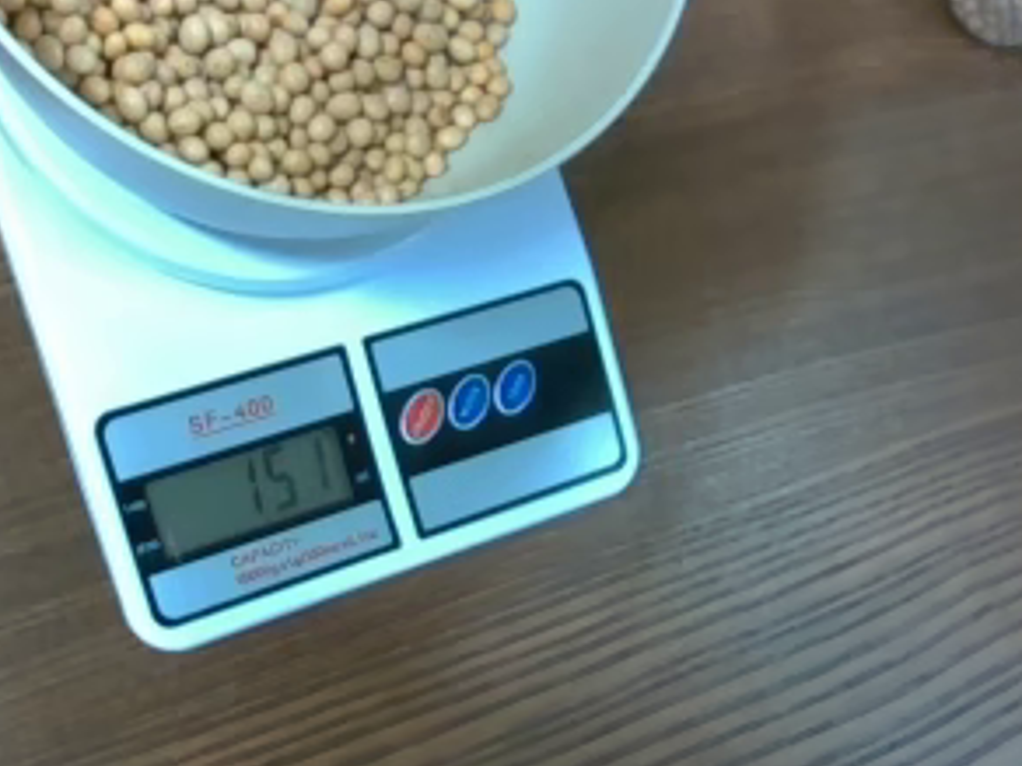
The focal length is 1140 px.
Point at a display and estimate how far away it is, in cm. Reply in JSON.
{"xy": [271, 484], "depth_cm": 29.2}
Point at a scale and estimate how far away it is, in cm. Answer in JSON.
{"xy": [341, 400], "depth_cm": 29.8}
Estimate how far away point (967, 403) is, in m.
0.38
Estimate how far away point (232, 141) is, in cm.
25.3
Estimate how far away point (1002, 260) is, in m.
0.39
